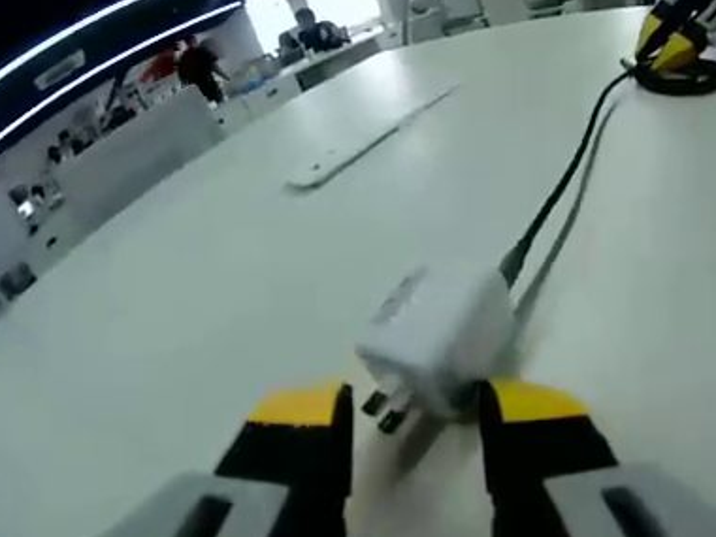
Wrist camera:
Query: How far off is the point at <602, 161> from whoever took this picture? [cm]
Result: 20.2
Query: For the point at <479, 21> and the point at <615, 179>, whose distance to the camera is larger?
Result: point at <479, 21>
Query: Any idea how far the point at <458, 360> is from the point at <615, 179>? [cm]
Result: 15.2
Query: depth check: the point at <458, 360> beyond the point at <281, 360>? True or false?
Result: false
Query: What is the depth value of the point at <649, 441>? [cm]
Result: 8.6
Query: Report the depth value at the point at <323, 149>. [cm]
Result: 45.3
